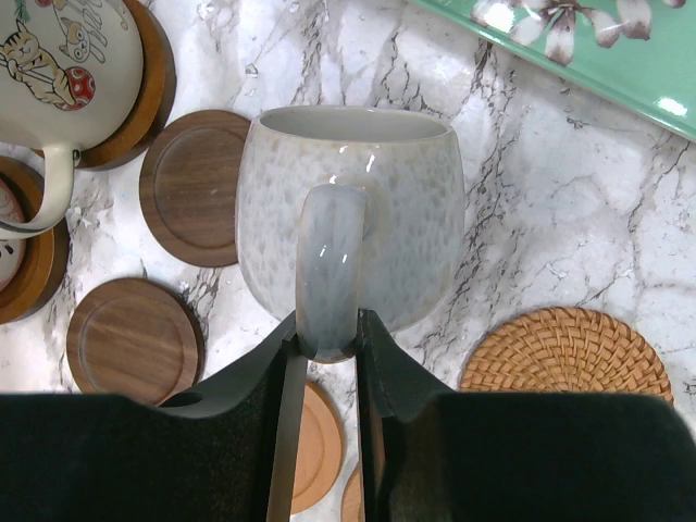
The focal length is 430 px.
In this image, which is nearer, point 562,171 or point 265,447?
point 265,447

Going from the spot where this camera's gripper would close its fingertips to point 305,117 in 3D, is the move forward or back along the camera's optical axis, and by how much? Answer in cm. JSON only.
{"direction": "forward", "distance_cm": 4.0}

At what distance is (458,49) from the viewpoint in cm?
22.4

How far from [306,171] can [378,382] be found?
0.075m

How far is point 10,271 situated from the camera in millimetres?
249

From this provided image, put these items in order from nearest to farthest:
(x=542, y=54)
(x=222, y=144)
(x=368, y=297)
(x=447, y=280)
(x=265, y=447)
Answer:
(x=265, y=447) → (x=368, y=297) → (x=447, y=280) → (x=542, y=54) → (x=222, y=144)

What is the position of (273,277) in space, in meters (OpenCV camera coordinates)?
(-0.028, 0.004, 0.151)

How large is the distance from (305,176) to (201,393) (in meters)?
0.078

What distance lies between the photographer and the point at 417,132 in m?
0.195

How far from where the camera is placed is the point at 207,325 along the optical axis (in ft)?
0.839

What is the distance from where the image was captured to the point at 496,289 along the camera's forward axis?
230 mm

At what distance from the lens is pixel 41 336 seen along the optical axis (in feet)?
0.898

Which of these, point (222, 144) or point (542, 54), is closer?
point (542, 54)

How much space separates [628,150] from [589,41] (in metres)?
0.058

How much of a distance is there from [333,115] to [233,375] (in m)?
0.143

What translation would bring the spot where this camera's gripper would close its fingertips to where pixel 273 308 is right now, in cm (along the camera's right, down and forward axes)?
(-2.2, -0.3, 0.9)

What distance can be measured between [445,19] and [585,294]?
0.536ft

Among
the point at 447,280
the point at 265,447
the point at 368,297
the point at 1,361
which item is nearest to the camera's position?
the point at 265,447

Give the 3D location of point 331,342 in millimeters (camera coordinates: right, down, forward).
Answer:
(-6, 20, 113)

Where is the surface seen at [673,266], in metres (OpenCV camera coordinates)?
(0.165, 0.000, 0.216)

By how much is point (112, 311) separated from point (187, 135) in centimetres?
11.6

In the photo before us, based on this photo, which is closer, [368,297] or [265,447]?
[265,447]

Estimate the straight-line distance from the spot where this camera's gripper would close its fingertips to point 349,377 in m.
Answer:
0.106

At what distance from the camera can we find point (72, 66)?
19.3cm

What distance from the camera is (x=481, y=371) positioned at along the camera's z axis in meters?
0.229

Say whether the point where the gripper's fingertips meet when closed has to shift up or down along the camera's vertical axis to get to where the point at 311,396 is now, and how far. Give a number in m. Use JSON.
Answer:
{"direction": "down", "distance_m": 0.055}

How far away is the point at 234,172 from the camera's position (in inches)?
9.46
